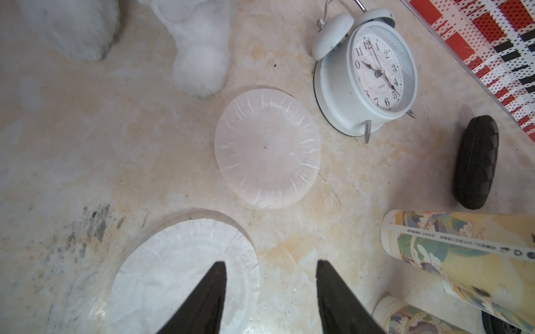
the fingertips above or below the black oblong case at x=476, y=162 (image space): below
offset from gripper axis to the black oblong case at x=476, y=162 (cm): 32.7 right; 4.3 down
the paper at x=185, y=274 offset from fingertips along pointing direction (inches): 1.7
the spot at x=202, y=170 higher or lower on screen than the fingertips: higher
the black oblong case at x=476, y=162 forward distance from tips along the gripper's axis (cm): 20.4
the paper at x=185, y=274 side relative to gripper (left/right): left
